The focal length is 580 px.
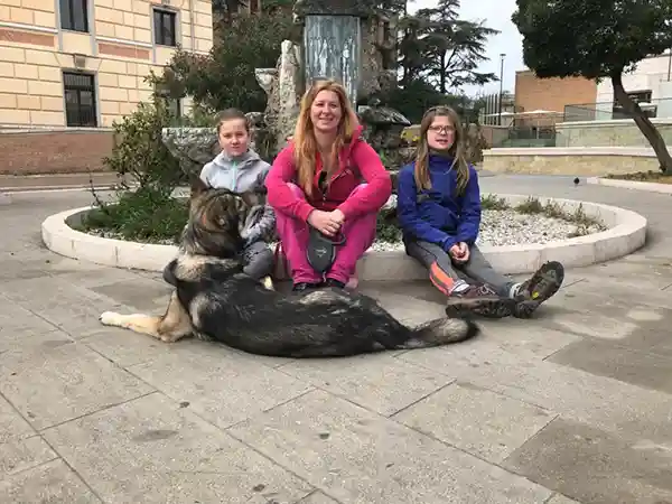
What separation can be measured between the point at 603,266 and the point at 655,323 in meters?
1.71

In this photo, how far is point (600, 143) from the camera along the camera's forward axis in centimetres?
2230

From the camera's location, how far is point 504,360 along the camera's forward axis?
322 centimetres

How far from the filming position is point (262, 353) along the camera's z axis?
324cm

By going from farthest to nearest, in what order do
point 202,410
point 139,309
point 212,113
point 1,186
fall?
1. point 1,186
2. point 212,113
3. point 139,309
4. point 202,410

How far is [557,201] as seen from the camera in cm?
828

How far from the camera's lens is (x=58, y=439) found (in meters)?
2.38

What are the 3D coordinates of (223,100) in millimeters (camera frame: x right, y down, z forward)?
(-3838, -5175, 19891)

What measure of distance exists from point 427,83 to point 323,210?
38864mm

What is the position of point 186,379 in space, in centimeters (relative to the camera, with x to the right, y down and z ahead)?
(-77, 65, 299)

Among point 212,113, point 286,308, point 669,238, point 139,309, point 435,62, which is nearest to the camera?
point 286,308

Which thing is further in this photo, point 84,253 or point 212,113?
point 212,113

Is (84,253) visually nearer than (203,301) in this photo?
No

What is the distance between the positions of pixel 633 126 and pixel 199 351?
22008mm

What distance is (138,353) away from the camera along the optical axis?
3346 millimetres

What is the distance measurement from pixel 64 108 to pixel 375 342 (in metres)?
20.9

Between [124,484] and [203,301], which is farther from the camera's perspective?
[203,301]

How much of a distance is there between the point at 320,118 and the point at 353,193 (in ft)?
1.81

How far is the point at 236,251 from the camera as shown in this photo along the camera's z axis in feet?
11.5

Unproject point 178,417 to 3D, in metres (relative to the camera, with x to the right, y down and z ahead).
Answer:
(-0.70, 0.73, 2.58)

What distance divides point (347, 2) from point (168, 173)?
2.93 m

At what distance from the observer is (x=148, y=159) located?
7109mm

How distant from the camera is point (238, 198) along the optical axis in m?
3.50
